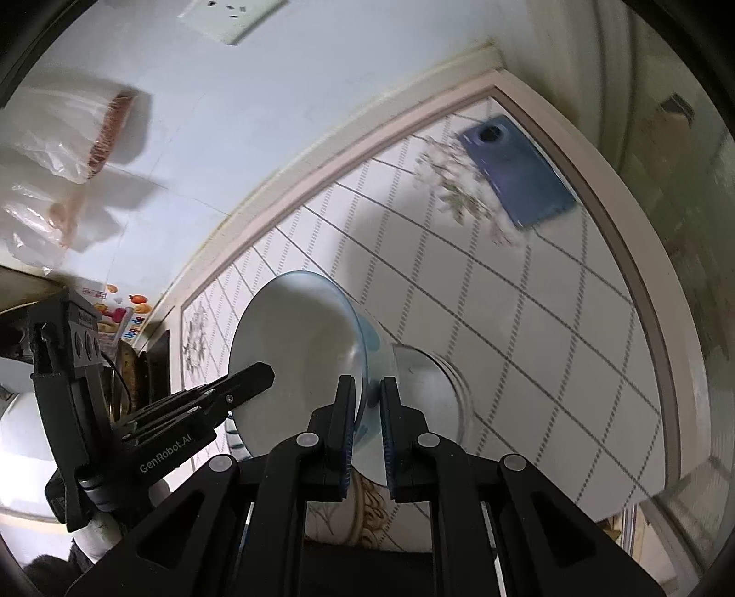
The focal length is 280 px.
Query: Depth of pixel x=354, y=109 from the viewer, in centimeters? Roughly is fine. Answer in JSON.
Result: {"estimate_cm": 34}
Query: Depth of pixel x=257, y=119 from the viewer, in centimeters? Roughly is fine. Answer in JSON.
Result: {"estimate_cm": 32}
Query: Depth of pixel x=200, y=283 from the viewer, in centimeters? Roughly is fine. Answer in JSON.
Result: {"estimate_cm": 60}
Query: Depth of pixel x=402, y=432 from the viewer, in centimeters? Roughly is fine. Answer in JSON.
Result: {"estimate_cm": 8}
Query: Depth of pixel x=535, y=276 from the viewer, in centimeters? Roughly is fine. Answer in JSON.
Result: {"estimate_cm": 23}
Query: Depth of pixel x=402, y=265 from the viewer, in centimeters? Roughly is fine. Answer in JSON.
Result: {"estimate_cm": 31}
